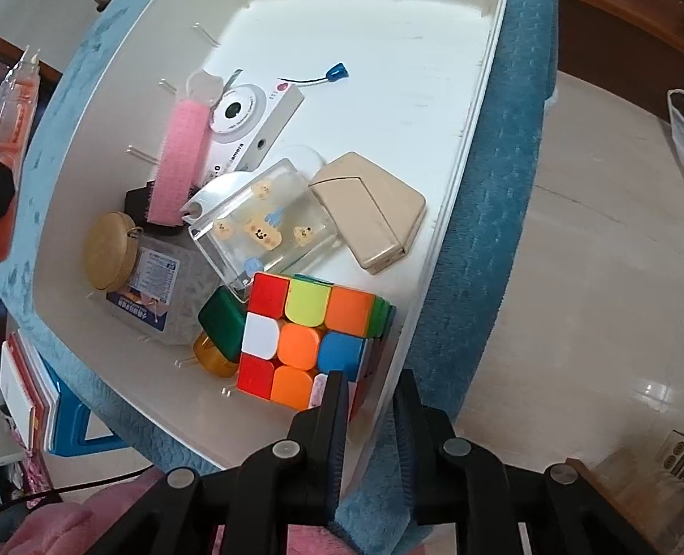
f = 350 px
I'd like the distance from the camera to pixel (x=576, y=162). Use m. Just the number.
0.756
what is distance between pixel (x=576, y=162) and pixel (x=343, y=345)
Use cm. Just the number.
94.9
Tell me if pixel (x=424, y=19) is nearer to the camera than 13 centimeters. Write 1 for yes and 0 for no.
0
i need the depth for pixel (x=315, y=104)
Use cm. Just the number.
21.3
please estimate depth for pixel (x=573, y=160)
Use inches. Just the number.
29.9
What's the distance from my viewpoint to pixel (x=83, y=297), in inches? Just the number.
8.2
